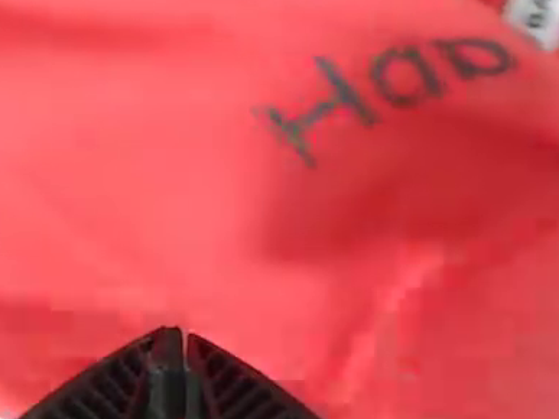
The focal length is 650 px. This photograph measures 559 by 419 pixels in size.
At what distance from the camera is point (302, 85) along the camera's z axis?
0.464 feet

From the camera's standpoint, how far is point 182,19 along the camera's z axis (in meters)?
0.13

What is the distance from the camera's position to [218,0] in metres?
0.13

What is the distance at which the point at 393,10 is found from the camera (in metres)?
0.13

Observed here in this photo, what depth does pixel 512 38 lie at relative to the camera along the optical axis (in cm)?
13.2

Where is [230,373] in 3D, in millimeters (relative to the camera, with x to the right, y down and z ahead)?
(-9, 30, 117)

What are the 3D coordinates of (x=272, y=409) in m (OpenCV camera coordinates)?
(-0.001, 0.033, 0.106)

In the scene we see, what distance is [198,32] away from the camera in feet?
0.44

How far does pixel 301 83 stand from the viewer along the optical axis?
141 millimetres

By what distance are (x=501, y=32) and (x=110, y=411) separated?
3.96 inches

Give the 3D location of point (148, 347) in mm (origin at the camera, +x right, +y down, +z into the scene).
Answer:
(-26, 27, 125)

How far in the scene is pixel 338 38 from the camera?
0.447ft

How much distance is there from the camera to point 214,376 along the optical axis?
0.12 metres
